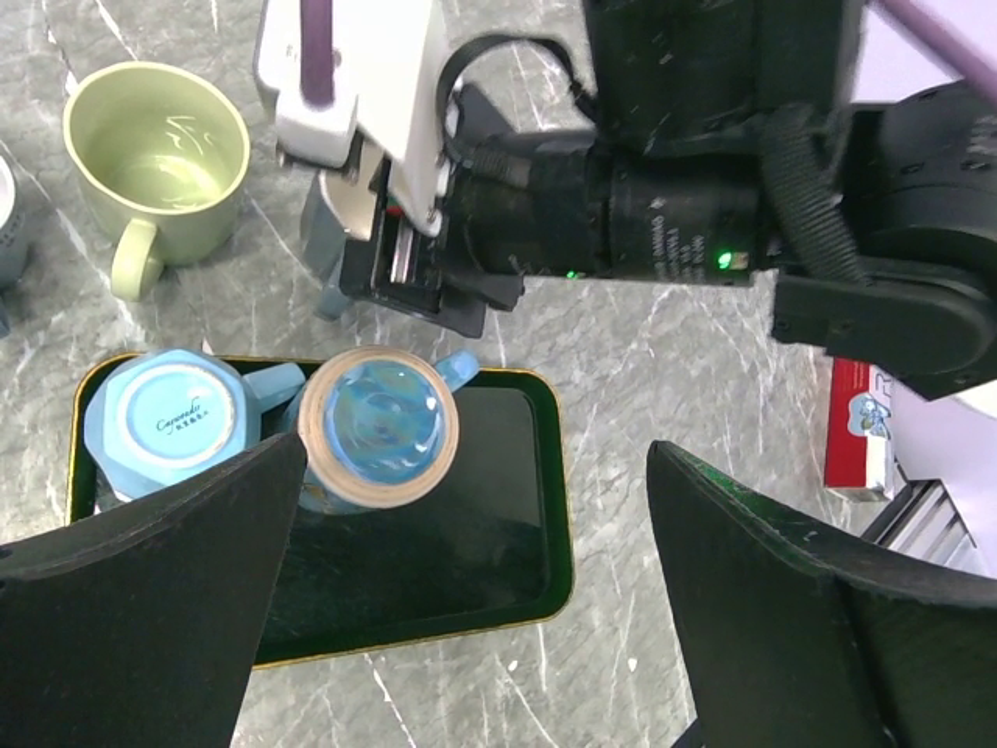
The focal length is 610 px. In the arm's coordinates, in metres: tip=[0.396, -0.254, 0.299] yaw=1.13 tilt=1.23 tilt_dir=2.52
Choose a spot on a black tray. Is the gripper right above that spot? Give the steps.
Black tray: pixel (469, 560)
Going straight down, the gripper lands at: (289, 522)
Error right in the picture ≈ 0.126 m
Error up in the picture ≈ -0.020 m
Picture right, in the arm's axes = (cos(yaw), sin(yaw)) = (cos(1.13), sin(1.13)) = (0.427, 0.904)
Picture up, in the arm's axes = (-sin(yaw), cos(yaw)) = (-0.904, 0.427)
Move = error right × picture right + error up × picture up = 0.126 × (0.427, 0.904) + (-0.020) × (-0.904, 0.427) = (0.072, 0.105) m
Goal = tip + move = (0.396, -0.254) + (0.072, 0.105) = (0.468, -0.149) m
Distance to move = √(0.072² + 0.105²) = 0.127 m
Lined up (within 0.02 m)? 0.127 ≥ 0.02, so no
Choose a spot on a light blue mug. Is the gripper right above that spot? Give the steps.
Light blue mug: pixel (376, 419)
Going straight down, the gripper lands at: (289, 522)
Error right in the picture ≈ 0.020 m
Error up in the picture ≈ 0.045 m
Picture right, in the arm's axes = (cos(yaw), sin(yaw)) = (cos(1.13), sin(1.13)) = (0.427, 0.904)
Picture up, in the arm's axes = (-sin(yaw), cos(yaw)) = (-0.904, 0.427)
Move = error right × picture right + error up × picture up = 0.020 × (0.427, 0.904) + 0.045 × (-0.904, 0.427) = (-0.032, 0.037) m
Goal = tip + move = (0.396, -0.254) + (-0.032, 0.037) = (0.364, -0.217) m
Distance to move = √((-0.032)² + 0.037²) = 0.049 m
Lined up (within 0.02 m)? 0.049 ≥ 0.02, so no
